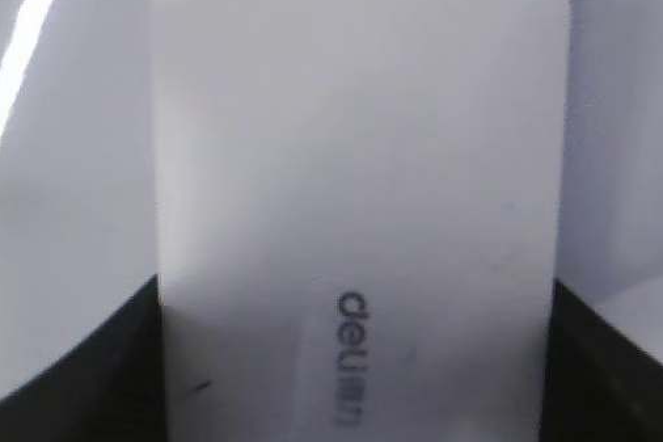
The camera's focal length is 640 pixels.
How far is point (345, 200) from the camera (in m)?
0.096
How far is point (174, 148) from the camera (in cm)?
9.6
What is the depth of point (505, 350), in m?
0.100
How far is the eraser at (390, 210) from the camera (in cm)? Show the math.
Actual span ≈ 6.0 cm
Endpoints: (157, 210), (557, 210)
Apparent span = 557 − 157 = 400 px
Distance = focal length × actual span ÷ apparent span = 640 × 6.0 ÷ 400 = 9.6 cm
